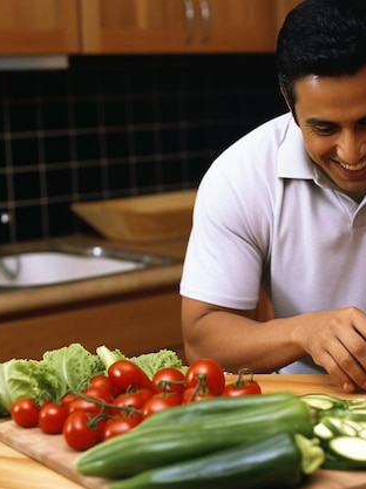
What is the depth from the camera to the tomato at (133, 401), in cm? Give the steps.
Edge pixels: (114, 399), (148, 399)
Actual size parallel to the image plane ≈ 3.9 cm
Apparent size = 148 - 114 = 34 px
Focal length ≈ 1810 px
Distance from the camera = focal length × actual size / apparent size = 1810 × 3.9 / 34 = 207.6 cm
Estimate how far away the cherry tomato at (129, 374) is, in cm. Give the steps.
Edge pixels: (108, 376), (148, 376)
Actual size parallel to the image plane ≈ 4.8 cm
Apparent size = 148 - 108 = 40 px
Distance from the camera = focal length × actual size / apparent size = 1810 × 4.8 / 40 = 217.2 cm
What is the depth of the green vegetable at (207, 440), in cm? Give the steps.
Edge pixels: (76, 461), (308, 407)
Actual size parallel to the image plane ≈ 24.9 cm
Apparent size = √((308 - 76)² + (461 - 407)²) = 238 px
Distance from the camera = focal length × actual size / apparent size = 1810 × 24.9 / 238 = 189.4 cm
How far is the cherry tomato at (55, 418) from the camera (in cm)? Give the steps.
Edge pixels: (52, 402), (52, 434)
Actual size parallel to the image plane ≈ 3.7 cm
Apparent size = 434 - 402 = 32 px
Distance from the camera = focal length × actual size / apparent size = 1810 × 3.7 / 32 = 209.3 cm
